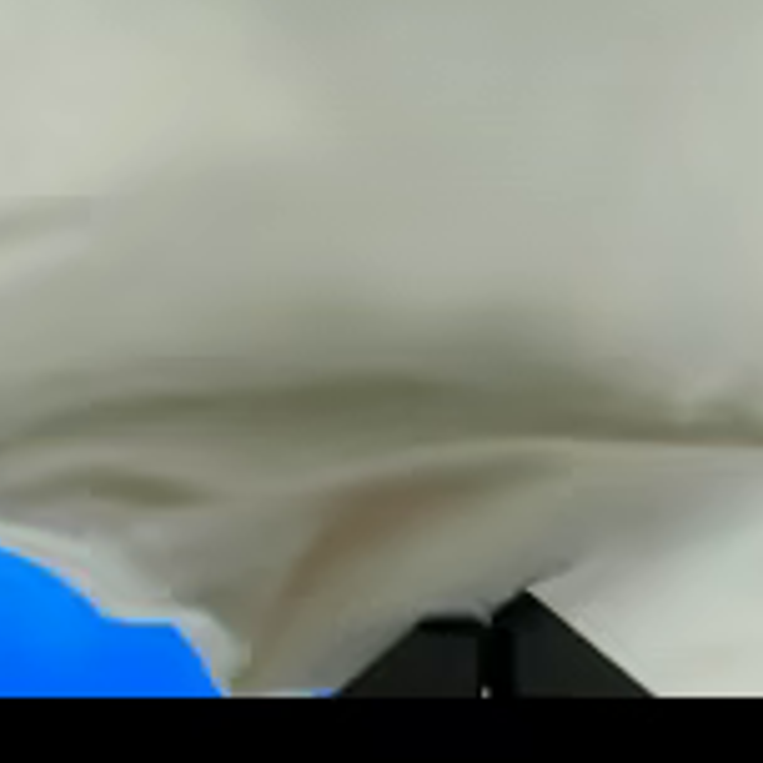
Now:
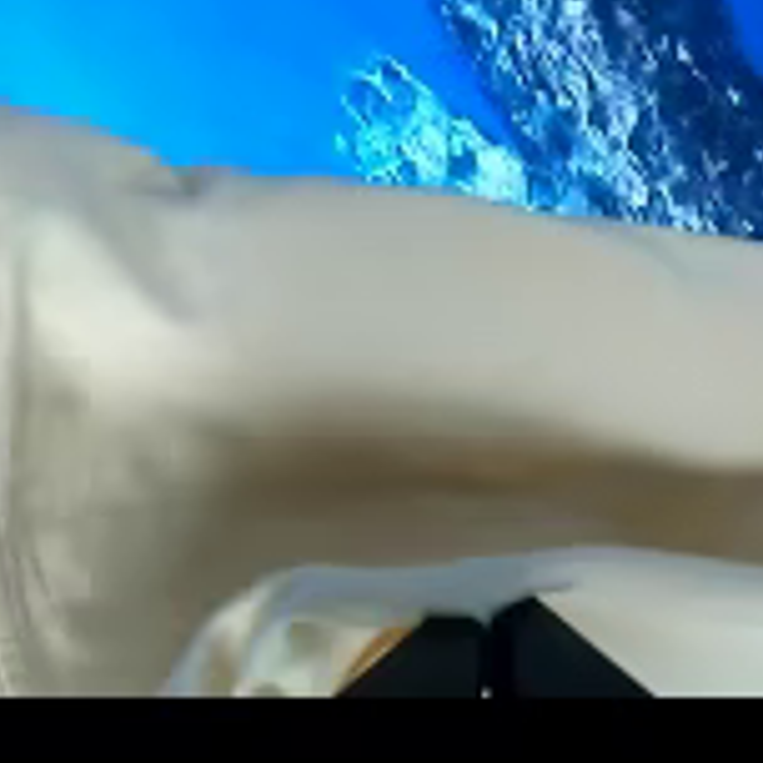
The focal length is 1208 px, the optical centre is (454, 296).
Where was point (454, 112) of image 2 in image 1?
out of view
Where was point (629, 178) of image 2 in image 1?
out of view
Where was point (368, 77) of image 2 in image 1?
out of view
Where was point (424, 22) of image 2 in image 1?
out of view
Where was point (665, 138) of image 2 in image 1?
out of view
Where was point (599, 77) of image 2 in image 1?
out of view
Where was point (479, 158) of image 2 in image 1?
out of view
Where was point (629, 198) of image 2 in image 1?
out of view
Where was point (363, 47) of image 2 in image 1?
out of view
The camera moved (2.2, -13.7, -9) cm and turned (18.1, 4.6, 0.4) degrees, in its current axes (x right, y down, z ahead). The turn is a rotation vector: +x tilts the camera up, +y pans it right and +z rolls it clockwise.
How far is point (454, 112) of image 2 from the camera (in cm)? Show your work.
In image 1: out of view, so can't triangulate
Depth by eye ≈ 27.8 cm
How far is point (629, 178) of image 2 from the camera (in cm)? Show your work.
In image 1: out of view, so can't triangulate
Depth by eye ≈ 30.6 cm
